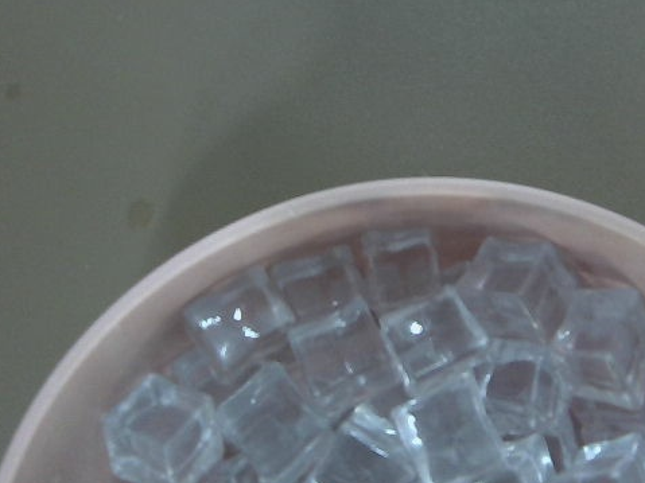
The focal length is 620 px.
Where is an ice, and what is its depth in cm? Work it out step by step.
Pixel: (164, 444)
Edge pixels: (110, 411), (215, 462)
Size in pixels = √((215 − 110)² + (462 − 411)²) = 117 px
Actual size ≈ 3.1 cm
Depth = focal length × actual size / size in pixels = 620 × 3.1 / 117 = 16.4 cm
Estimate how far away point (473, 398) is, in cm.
17.3
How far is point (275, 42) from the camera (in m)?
0.232
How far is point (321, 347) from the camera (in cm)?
17.3
